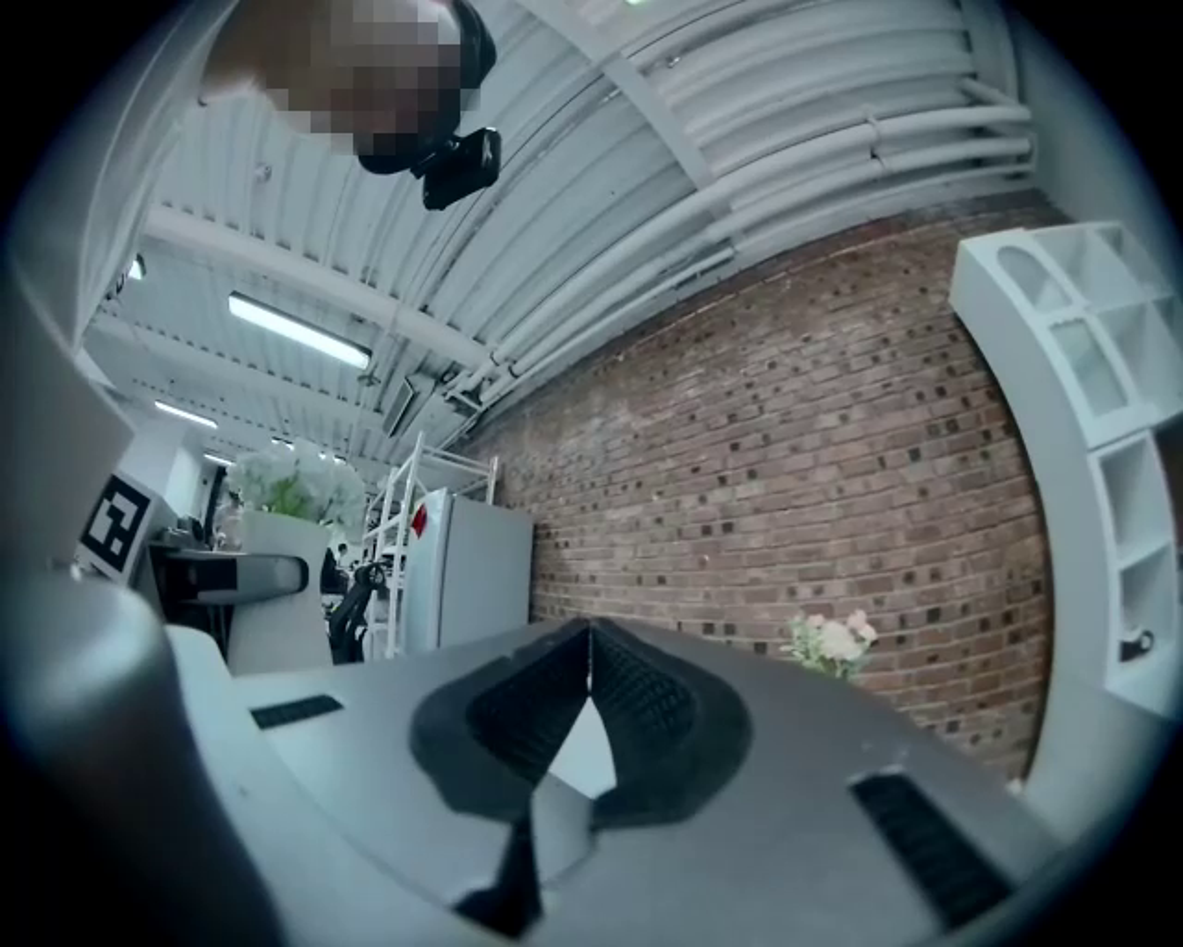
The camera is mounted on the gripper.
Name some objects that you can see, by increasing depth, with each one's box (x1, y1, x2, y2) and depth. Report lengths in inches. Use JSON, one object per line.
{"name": "white refrigerator", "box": [401, 490, 532, 655], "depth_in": 47.5}
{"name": "white metal rack", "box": [362, 433, 499, 658], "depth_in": 74.2}

